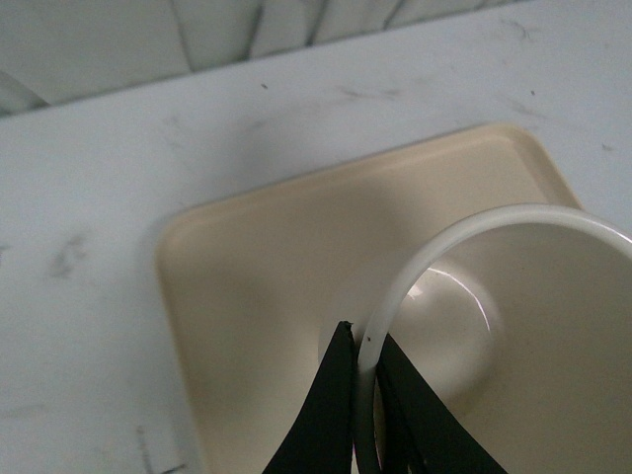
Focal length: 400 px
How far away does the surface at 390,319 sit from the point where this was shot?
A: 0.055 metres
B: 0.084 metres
B
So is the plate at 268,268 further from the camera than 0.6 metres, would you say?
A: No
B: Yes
A
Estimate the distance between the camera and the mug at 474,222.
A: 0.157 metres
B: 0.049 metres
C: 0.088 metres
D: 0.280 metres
C
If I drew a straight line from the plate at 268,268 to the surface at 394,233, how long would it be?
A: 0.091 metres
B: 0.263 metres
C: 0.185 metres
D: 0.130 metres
A
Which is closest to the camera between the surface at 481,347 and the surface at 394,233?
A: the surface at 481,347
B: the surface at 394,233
A
